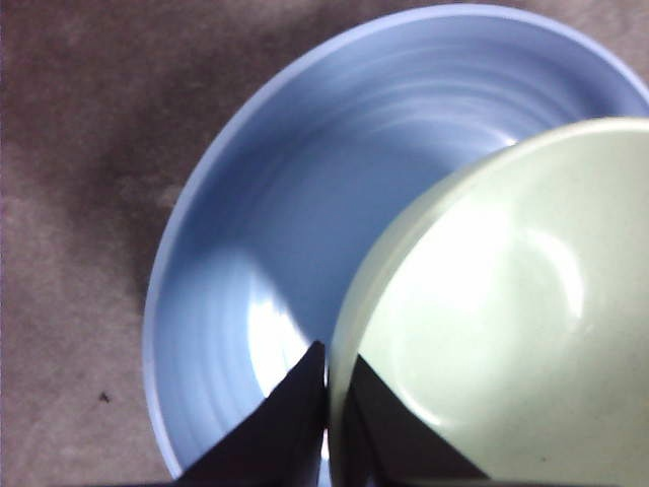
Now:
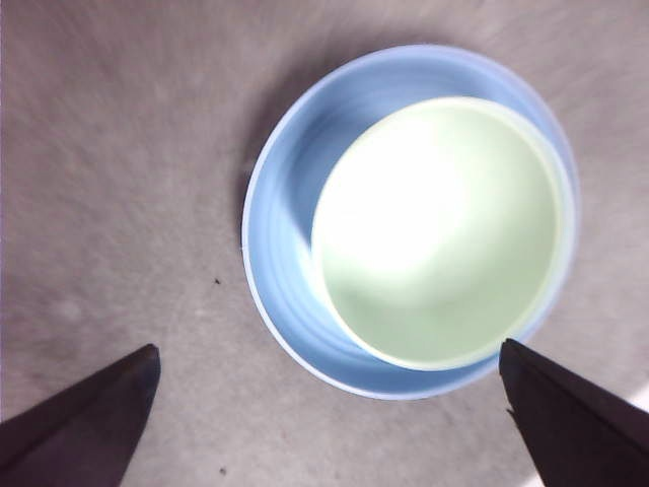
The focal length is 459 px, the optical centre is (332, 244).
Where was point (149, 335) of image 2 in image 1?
out of view
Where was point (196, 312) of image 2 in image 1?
[62, 452]
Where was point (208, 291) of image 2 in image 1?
[86, 415]
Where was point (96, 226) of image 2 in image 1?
out of view
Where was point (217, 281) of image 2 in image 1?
[104, 397]
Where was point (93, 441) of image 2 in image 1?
on the gripper
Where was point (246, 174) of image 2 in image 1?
[166, 211]
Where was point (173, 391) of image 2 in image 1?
out of view
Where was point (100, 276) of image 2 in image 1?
out of view
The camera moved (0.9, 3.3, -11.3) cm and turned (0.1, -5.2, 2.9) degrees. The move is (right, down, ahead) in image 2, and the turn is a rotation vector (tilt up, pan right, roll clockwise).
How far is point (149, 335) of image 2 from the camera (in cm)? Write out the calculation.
In image 1: out of view, so can't triangulate
Depth ≈ 27.0 cm
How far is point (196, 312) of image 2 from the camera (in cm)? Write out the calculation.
In image 1: (62, 452)
Lens distortion: small
Corrected for the turn = (62, 452) rotated by (-0.1, 5.2, -2.9) degrees = (125, 455)
Disparity in y = 455 - 312 = 143 px
Pixels from centre = 455 - 244 = 211 px
Depth = (focal length * move down - pixels from centre * move ahead) / disparity = (459 * 3.3 - 211 * (-11.3)) / 143 = (1514.7 - (-2384.3)) / 143 = 3899 / 143 = 27.3 cm
